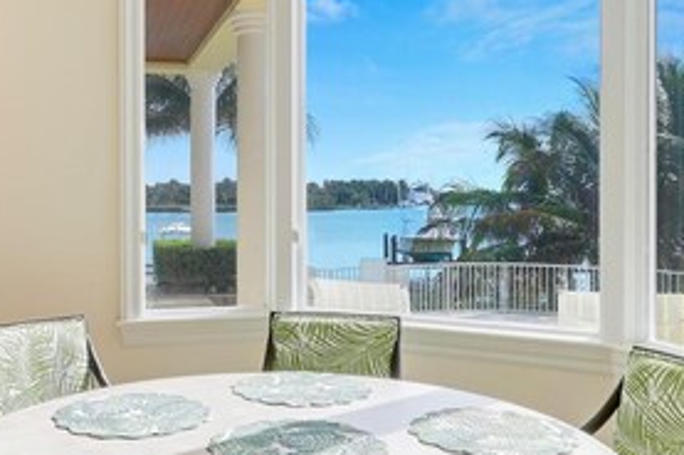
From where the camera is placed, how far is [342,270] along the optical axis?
3292mm

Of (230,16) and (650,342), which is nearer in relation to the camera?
(650,342)

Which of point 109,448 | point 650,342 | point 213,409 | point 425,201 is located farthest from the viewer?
point 425,201

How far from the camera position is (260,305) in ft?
10.6

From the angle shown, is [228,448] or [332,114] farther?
[332,114]

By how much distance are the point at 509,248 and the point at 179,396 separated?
62.1 inches

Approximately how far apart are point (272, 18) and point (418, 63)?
0.62 m

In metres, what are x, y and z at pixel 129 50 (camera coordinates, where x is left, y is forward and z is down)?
(0.83, 3.00, -0.69)

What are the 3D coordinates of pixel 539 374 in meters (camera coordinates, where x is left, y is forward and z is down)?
(-0.68, 2.87, 0.52)

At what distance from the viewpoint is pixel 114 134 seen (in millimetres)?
2997

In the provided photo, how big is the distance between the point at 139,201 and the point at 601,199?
1700 mm

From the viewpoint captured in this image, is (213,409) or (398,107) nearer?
(213,409)

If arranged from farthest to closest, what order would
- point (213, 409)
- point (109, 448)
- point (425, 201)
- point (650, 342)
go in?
point (425, 201), point (650, 342), point (213, 409), point (109, 448)

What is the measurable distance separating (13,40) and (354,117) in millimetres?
1373

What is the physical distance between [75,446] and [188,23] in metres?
2.12

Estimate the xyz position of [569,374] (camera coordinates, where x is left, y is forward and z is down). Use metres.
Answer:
(-0.77, 2.83, 0.51)

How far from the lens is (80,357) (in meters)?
2.37

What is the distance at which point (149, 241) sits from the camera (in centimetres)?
313

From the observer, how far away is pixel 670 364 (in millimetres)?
1975

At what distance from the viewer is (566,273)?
9.73 feet

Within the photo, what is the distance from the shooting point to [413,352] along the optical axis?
3.10 m

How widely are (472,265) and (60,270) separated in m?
1.60

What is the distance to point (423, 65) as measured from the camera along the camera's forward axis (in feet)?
10.6
